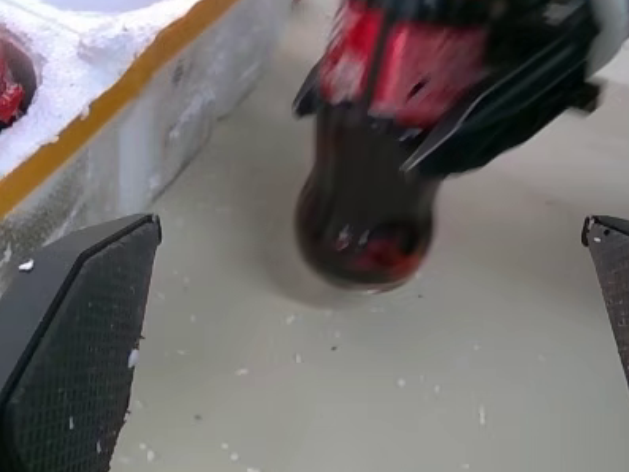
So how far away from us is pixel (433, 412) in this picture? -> That's 251 mm.
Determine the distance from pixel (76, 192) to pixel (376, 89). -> roughly 106 mm
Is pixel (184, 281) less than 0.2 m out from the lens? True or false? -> false
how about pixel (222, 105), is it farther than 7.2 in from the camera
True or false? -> true
